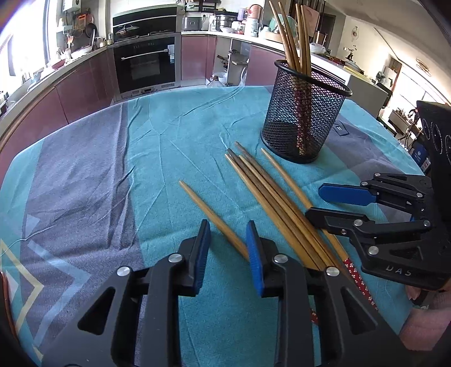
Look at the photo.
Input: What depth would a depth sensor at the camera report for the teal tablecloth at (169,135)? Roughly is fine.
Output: Approx. 0.19m.
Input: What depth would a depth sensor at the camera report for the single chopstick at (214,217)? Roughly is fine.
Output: Approx. 0.13m.
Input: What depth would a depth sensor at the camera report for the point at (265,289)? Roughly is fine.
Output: Approx. 0.06m.
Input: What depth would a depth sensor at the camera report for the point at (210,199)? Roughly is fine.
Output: Approx. 0.14m.
